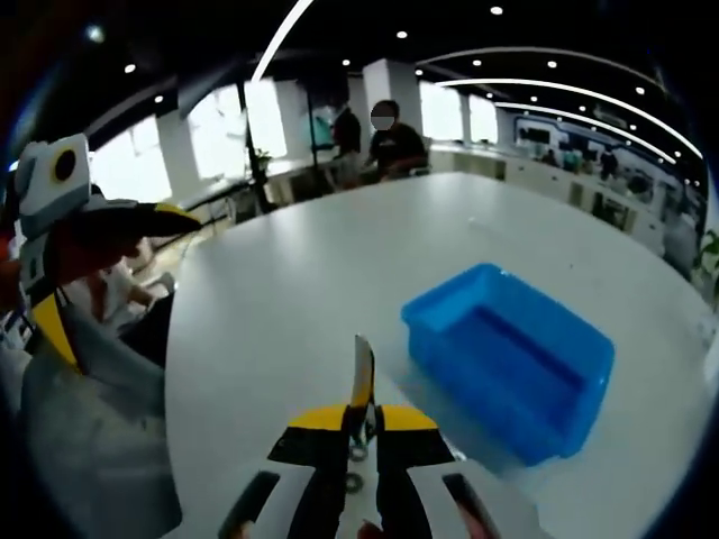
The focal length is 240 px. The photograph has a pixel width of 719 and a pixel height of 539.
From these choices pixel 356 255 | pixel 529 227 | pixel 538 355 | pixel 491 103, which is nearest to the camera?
pixel 538 355

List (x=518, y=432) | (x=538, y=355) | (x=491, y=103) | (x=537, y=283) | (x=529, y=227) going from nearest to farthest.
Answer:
(x=518, y=432) < (x=538, y=355) < (x=537, y=283) < (x=529, y=227) < (x=491, y=103)

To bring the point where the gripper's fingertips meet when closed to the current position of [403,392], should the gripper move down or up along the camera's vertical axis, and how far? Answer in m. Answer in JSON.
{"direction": "down", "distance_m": 0.023}

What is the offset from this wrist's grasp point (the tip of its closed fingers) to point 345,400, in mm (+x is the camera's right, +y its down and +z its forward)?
(-18, 30, 52)

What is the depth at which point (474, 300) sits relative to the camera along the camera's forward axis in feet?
0.769

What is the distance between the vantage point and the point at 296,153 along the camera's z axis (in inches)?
142.32

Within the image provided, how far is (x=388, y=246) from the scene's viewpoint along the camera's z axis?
1.267ft

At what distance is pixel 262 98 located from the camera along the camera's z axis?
2.760 m

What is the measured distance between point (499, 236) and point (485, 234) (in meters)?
0.028

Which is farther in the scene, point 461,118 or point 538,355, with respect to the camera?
point 461,118

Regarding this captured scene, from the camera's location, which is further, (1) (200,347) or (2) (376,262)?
(2) (376,262)

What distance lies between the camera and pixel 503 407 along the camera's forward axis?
0.117 meters

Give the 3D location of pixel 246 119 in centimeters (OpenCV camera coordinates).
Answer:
(-37.5, -54.6, 55.9)

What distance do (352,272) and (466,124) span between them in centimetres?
580.6

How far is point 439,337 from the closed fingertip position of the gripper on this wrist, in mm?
63

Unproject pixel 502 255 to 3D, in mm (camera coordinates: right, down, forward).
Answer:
(226, -52, 333)

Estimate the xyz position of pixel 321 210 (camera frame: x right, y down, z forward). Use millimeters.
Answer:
(-107, -204, 599)

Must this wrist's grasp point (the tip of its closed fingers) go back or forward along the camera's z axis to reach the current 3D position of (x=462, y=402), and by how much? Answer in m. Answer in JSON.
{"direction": "forward", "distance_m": 0.031}

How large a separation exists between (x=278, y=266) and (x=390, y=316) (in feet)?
0.701

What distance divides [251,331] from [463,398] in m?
0.229

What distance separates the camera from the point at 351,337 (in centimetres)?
23.4

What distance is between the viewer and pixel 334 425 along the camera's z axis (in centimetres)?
7.8

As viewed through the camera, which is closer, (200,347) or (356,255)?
(200,347)

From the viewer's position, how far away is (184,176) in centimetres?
272.4

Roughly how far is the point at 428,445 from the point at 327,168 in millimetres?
2289

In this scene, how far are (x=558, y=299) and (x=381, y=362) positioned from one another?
251 mm

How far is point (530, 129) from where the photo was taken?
3098 mm
